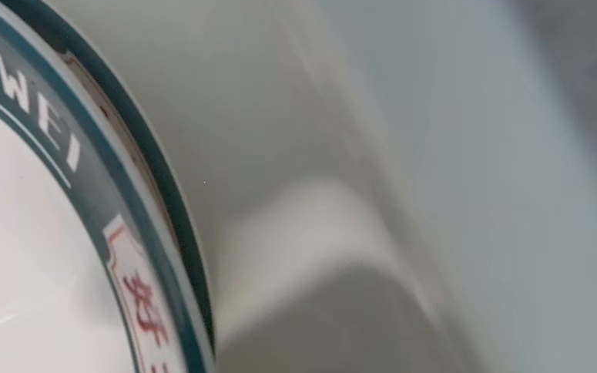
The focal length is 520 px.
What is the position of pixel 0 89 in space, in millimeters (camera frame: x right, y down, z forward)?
(-66, -20, 102)

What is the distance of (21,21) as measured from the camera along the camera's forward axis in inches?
3.70

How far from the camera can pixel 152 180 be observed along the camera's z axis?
10.0 cm

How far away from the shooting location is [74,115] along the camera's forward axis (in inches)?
3.64

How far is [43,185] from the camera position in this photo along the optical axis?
117mm

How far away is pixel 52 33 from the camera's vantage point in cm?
9.7

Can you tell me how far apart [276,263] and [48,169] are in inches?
2.31

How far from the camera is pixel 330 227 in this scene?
0.126m

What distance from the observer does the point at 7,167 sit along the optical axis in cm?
11.8

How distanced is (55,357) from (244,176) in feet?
0.227

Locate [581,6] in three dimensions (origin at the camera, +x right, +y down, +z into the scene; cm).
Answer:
(5.0, -3.2, 11.2)

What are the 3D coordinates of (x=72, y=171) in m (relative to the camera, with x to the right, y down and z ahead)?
(-0.046, -0.003, 0.100)

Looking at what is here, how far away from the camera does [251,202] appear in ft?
0.416

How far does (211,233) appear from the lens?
5.22 inches

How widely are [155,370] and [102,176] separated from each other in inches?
1.49
